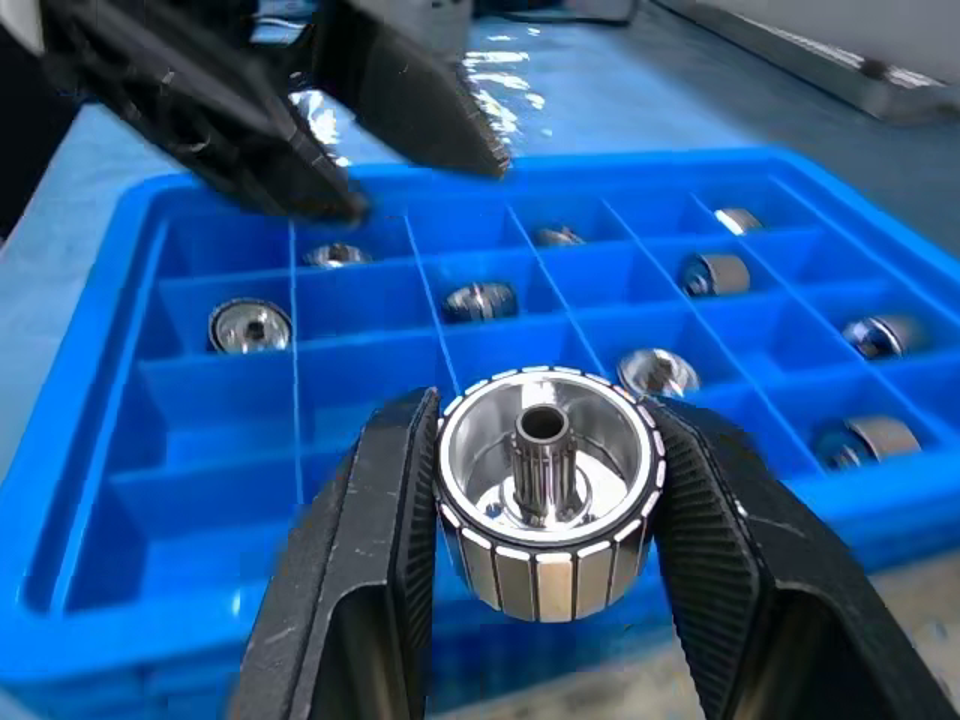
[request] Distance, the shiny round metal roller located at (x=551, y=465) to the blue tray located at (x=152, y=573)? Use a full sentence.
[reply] The segment joining the shiny round metal roller located at (x=551, y=465) and the blue tray located at (x=152, y=573) has a length of 5.7 in.
